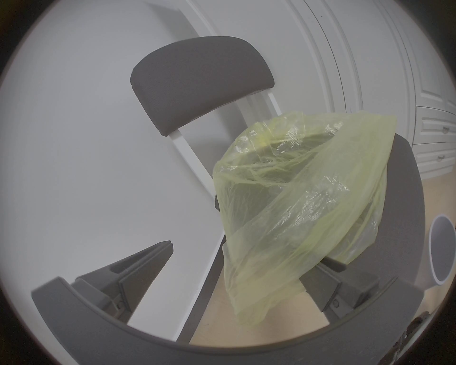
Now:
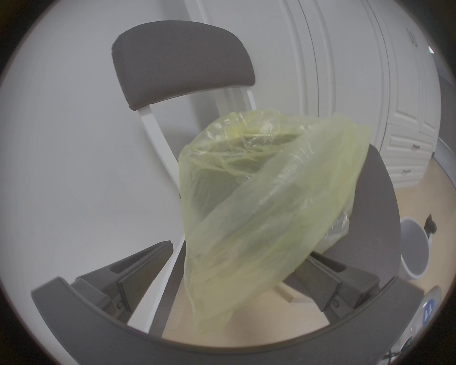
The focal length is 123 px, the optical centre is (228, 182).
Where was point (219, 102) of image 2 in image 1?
[242, 108]
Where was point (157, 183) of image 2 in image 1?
[194, 192]
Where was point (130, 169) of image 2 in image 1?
[168, 182]
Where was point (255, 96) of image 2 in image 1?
[277, 97]
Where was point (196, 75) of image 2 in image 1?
[215, 92]
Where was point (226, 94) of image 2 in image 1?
[248, 100]
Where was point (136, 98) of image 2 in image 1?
[166, 126]
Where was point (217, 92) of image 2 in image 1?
[239, 99]
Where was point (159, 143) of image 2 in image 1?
[192, 161]
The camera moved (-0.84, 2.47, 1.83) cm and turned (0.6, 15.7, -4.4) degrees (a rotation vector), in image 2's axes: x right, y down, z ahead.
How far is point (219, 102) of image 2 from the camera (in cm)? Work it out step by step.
In image 1: (242, 108)
Lens distortion: too large to triangulate
Estimated depth: about 43.8 cm
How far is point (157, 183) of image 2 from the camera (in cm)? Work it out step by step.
In image 1: (194, 192)
Lens distortion: too large to triangulate
Estimated depth: about 42.4 cm
